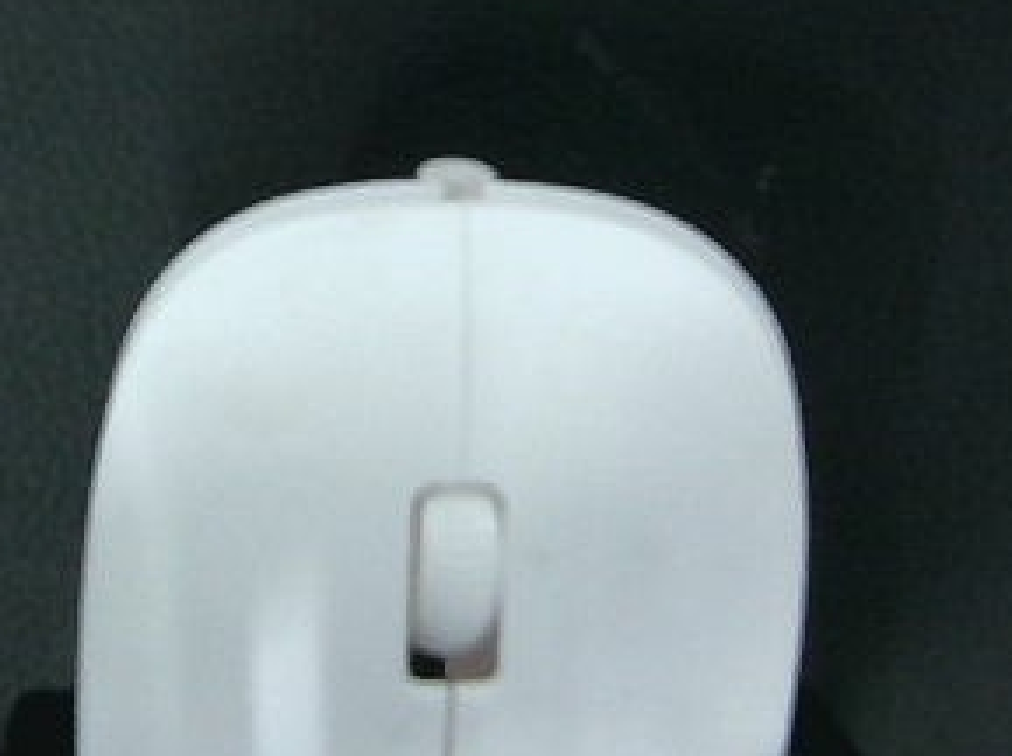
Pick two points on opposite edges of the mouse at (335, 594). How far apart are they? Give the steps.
Physical size ≈ 5.8 cm
Endpoints: (85, 566), (799, 646)
Size in the image = sqrt((799 - 85)^2 + (646 - 566)^2) = 718 px
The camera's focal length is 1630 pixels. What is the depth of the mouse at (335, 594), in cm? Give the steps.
Depth = focal length * physical size / size in the image = 1630 * 5.8 / 718 = 13.2 cm
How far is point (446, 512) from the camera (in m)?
0.130
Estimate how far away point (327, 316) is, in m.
0.128
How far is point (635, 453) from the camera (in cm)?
13.0
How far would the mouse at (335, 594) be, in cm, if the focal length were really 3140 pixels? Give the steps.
Depth = focal length * physical size / size in the image = 3140 * 5.8 / 718 = 25.4 cm
